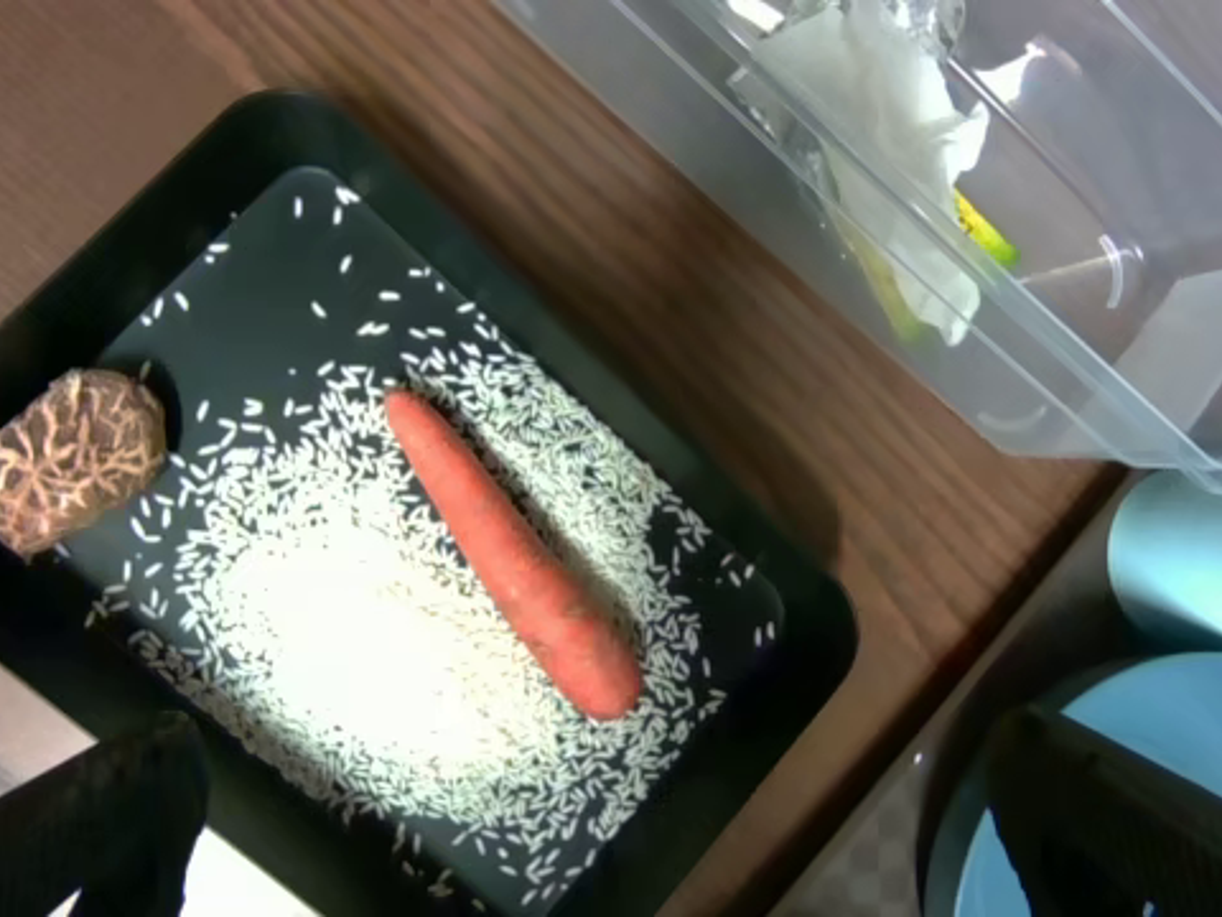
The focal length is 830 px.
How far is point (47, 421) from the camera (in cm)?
25.2
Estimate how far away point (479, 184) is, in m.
0.304
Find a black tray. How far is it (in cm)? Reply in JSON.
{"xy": [14, 607], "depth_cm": 26.2}
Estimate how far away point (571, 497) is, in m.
0.304
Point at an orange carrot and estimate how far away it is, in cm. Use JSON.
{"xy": [556, 615], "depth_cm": 27.7}
